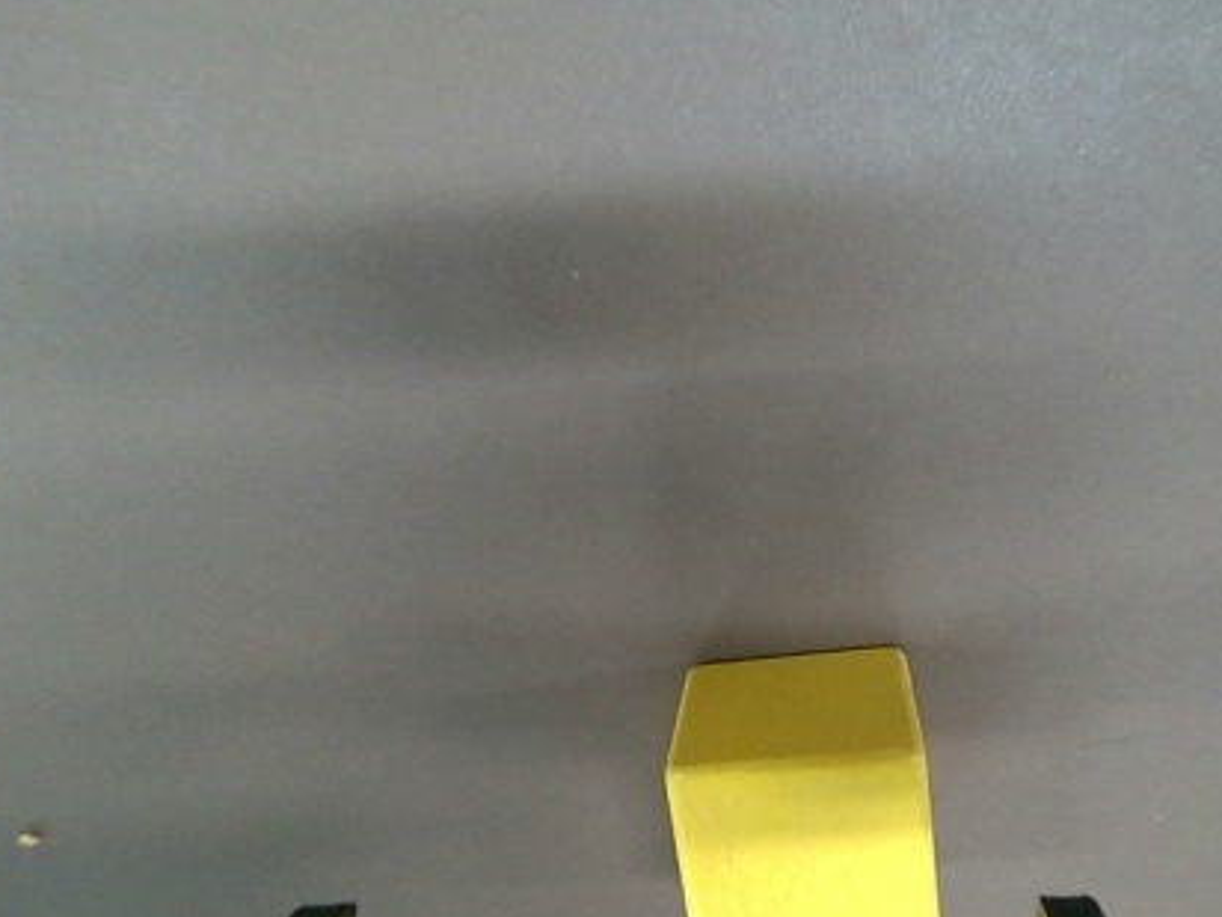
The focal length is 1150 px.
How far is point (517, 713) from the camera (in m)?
0.267
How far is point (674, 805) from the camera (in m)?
0.221
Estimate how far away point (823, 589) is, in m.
0.255
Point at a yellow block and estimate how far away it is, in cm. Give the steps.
Position in the image: (805, 814)
Edges: (672, 829), (932, 806)
Apparent span = √((932 - 672)² + (829 - 806)²) = 261 px
Real span ≈ 5.0 cm
Distance = focal length · real span / apparent span = 1150 · 5.0 / 261 = 22.0 cm
